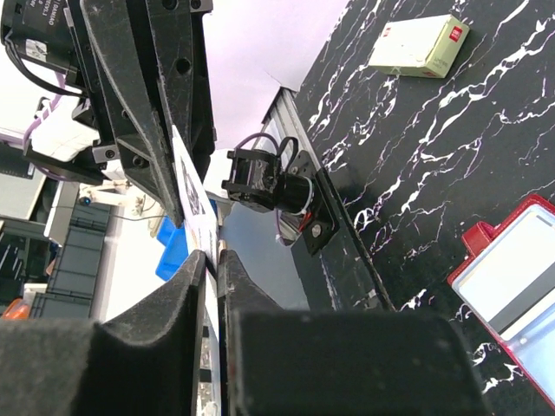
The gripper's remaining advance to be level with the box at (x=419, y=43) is 33 cm.
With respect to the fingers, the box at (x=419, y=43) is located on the right.
